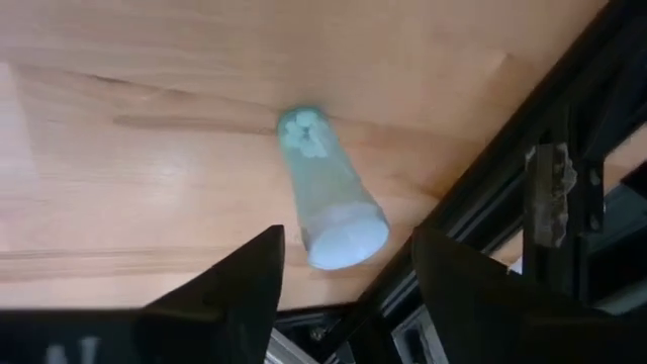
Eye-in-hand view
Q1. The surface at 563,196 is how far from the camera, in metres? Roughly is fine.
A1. approx. 0.15 m

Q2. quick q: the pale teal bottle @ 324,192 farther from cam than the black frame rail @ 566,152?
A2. no

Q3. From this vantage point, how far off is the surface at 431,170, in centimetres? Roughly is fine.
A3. approx. 19 cm

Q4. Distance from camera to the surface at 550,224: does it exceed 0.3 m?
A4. no

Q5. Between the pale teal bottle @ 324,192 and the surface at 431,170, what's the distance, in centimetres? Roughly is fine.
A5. approx. 10 cm

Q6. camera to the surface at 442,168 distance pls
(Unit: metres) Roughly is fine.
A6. approx. 0.19 m

